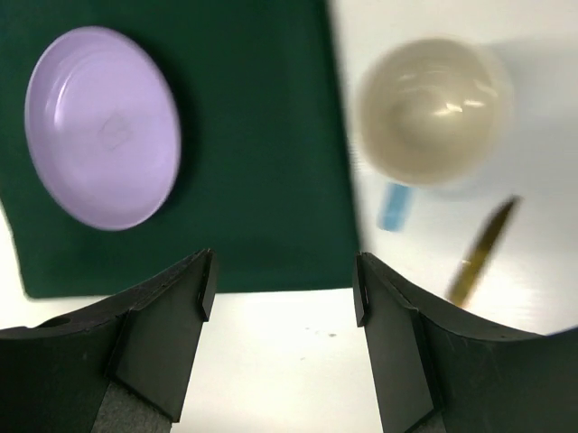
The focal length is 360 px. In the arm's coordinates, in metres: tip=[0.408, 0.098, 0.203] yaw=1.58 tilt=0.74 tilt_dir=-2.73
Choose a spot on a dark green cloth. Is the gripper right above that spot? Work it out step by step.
Dark green cloth: pixel (262, 194)
Where the gripper would land: (360, 196)
Offset right in the picture ≈ -0.092 m
Offset up in the picture ≈ -0.002 m
Picture right, in the arm's axes = (cos(yaw), sin(yaw)) = (cos(1.58), sin(1.58)) = (-0.009, 1.000)
Picture up, in the arm's axes = (-sin(yaw), cos(yaw)) = (-1.000, -0.009)
Move = offset right × picture right + offset up × picture up = -0.092 × (-0.009, 1.000) + (-0.002) × (-1.000, -0.009) = (0.003, -0.092) m
New position = tip + move = (0.408, 0.098) + (0.003, -0.092) = (0.411, 0.006) m
Distance to move = √(0.003² + (-0.092)²) = 0.092 m
Lined up (within 0.02 m)? 0.092 ≥ 0.02, so no
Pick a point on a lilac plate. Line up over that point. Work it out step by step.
Lilac plate: pixel (103, 133)
Where the gripper would land: (360, 196)
Offset right in the picture ≈ -0.279 m
Offset up in the picture ≈ 0.057 m
Picture right, in the arm's axes = (cos(yaw), sin(yaw)) = (cos(1.58), sin(1.58)) = (-0.009, 1.000)
Picture up, in the arm's axes = (-sin(yaw), cos(yaw)) = (-1.000, -0.009)
Move = offset right × picture right + offset up × picture up = -0.279 × (-0.009, 1.000) + 0.057 × (-1.000, -0.009) = (-0.054, -0.280) m
New position = tip + move = (0.408, 0.098) + (-0.054, -0.280) = (0.354, -0.182) m
Distance to move = √((-0.054)² + (-0.280)²) = 0.285 m
Lined up before moving (within 0.02 m)? 0.285 ≥ 0.02, so no
